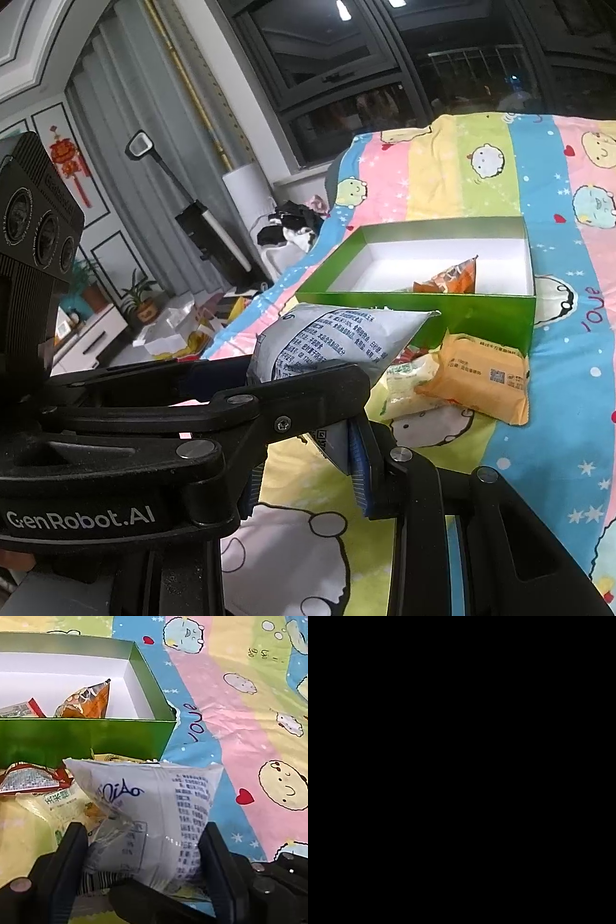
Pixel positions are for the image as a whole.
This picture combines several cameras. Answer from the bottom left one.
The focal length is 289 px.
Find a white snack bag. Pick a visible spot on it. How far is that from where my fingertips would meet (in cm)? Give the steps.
Where the fingertips would meet: pixel (146, 833), depth ≈ 13.1 cm
White snack bag: pixel (159, 808), depth ≈ 10.1 cm
Ahead = object depth - fingertip depth = 10.1 - 13.1 = -3.0 cm
Right of the fingertips ≈ 0.5 cm
Down from the fingertips ≈ -1.7 cm
Total distance = √(ahead² + right² + down²) = √((-3.0)² + 0.5² + (-1.7)²) = 3.5 cm
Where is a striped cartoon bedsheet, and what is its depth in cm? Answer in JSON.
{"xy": [263, 662], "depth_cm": 68.2}
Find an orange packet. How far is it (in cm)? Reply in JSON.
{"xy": [85, 700], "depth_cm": 30.5}
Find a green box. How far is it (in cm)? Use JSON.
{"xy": [47, 737], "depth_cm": 26.7}
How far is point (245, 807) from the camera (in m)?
0.339
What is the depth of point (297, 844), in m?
0.312
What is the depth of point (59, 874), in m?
0.083
